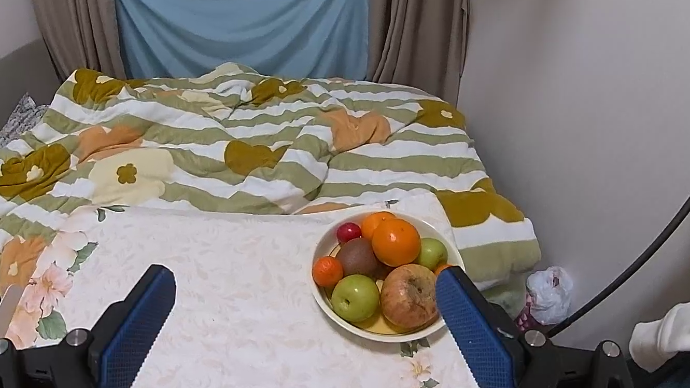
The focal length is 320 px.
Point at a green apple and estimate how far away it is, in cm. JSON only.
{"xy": [355, 297], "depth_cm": 31.6}
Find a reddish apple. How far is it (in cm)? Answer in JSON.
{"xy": [409, 301], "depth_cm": 29.6}
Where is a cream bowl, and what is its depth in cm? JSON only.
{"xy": [450, 241], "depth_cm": 39.0}
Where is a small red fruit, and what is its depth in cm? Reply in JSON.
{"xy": [348, 232], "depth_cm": 40.7}
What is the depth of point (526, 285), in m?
0.65
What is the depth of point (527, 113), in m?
0.81
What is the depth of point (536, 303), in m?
0.60
